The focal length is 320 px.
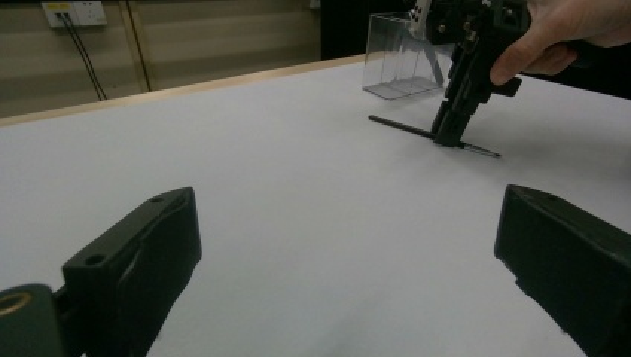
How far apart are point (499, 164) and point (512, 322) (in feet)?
0.606

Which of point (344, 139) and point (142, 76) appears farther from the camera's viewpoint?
point (142, 76)

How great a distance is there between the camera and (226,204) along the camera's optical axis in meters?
0.250

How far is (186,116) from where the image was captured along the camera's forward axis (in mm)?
370

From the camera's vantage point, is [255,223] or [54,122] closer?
[255,223]

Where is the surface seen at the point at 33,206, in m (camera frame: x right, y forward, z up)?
(-0.209, 0.237, -0.020)

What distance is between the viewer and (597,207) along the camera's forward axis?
0.271 m

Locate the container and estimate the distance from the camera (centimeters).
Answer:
[402,63], 41.9 centimeters

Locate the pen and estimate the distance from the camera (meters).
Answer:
(402,125), 0.373 meters

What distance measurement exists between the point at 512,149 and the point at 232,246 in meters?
0.308

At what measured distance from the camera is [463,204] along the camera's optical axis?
265 mm

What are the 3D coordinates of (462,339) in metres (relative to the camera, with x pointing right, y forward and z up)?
(0.077, 0.170, -0.085)

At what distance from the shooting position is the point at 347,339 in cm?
16.8

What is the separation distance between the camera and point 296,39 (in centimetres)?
177.0

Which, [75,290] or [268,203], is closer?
[75,290]

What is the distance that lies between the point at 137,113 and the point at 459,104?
1.144 ft

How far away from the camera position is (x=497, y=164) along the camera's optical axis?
0.321 metres

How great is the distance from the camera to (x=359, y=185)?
0.280 m

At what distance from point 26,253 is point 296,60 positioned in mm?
1783
